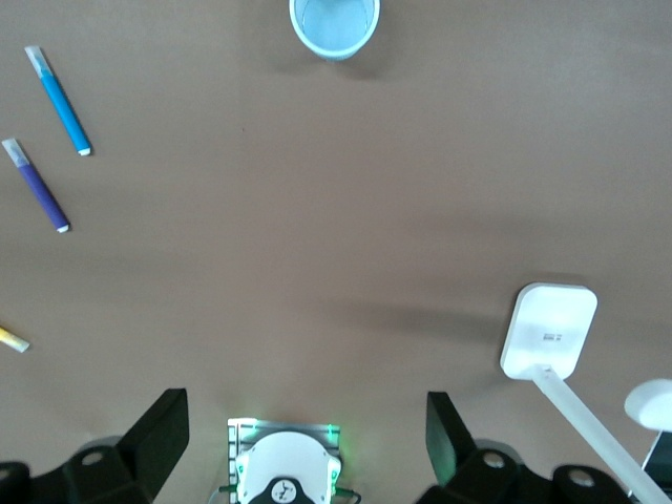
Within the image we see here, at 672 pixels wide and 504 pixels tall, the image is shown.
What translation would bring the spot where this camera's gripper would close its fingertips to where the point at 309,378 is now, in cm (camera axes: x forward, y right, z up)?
(50.9, -3.8, -14.7)

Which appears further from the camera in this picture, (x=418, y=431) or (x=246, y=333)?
(x=418, y=431)

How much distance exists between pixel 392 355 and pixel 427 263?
0.167m

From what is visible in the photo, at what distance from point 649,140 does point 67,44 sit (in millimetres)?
761

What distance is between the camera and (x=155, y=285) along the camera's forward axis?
0.609 m

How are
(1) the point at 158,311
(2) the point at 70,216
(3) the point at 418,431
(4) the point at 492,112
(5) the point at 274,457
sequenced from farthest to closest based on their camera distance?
(3) the point at 418,431, (5) the point at 274,457, (1) the point at 158,311, (2) the point at 70,216, (4) the point at 492,112

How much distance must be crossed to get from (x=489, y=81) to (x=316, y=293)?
375 mm

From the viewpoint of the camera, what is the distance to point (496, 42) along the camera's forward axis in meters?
0.500

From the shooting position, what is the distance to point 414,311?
0.631 m

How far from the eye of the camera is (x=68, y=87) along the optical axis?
1.678ft

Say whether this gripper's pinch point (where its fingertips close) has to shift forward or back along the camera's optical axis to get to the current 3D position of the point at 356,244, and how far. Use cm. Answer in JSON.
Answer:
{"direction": "forward", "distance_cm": 42.7}

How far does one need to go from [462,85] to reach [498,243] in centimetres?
22.6

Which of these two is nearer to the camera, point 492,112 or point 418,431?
point 492,112

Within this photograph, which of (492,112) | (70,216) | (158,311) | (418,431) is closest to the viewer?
(492,112)

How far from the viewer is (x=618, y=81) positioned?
0.517 meters

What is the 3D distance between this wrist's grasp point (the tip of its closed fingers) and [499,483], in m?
0.084

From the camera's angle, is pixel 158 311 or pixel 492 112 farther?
pixel 158 311

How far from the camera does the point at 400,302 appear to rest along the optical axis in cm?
62.5

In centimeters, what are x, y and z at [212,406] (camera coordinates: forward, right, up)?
(69.1, -21.5, -26.2)

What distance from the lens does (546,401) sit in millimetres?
696

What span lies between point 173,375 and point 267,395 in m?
0.157

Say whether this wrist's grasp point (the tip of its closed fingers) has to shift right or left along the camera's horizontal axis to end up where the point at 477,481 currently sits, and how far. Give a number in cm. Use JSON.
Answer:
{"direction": "right", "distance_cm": 4.4}

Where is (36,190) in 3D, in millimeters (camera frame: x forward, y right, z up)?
(544, -408, 85)

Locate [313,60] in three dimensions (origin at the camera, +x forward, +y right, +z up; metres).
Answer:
(0.504, -0.031, 0.241)

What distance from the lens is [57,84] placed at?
50.7 centimetres

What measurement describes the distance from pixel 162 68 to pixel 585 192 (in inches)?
23.25

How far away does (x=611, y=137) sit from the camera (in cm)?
54.2
